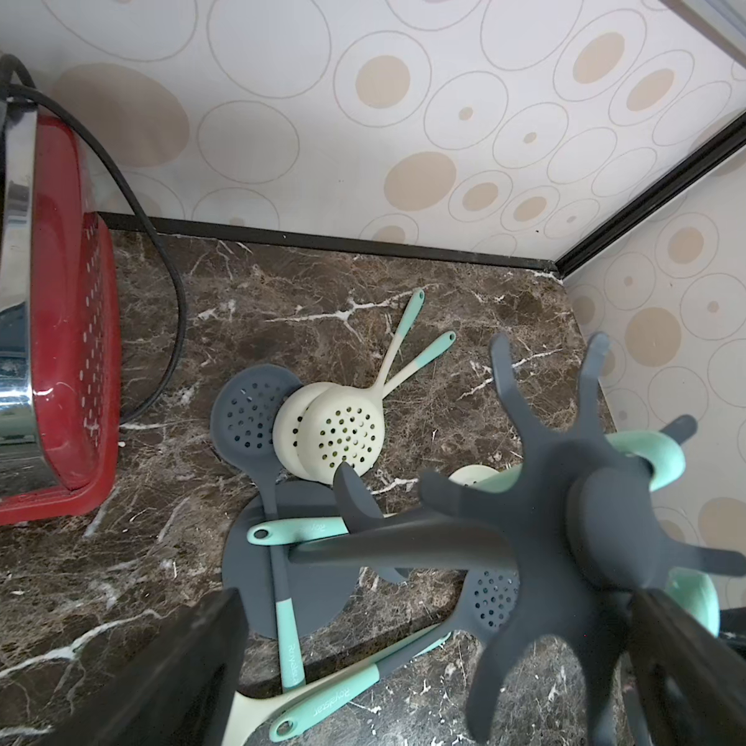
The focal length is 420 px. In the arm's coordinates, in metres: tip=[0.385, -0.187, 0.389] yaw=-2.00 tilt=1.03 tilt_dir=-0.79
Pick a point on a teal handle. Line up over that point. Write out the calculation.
Teal handle: pixel (287, 628)
Where the gripper would land: (225, 596)
Gap right in the picture ≈ 0.056 m
Gap up in the picture ≈ -0.025 m
Picture right, in the arm's axes = (cos(yaw), sin(yaw)) = (cos(-2.00), sin(-2.00)) = (-0.416, -0.909)
Picture up, in the arm's axes = (-sin(yaw), cos(yaw)) = (0.909, -0.416)
Move = gap right × picture right + gap up × picture up = 0.056 × (-0.416, -0.909) + (-0.025) × (0.909, -0.416) = (-0.046, -0.041) m
New position = tip + move = (0.385, -0.187) + (-0.046, -0.041) = (0.339, -0.228) m
Length of the move = √((-0.046)² + (-0.041)²) = 0.062 m
Already lined up (within 0.02 m)? 0.062 ≥ 0.02, so no
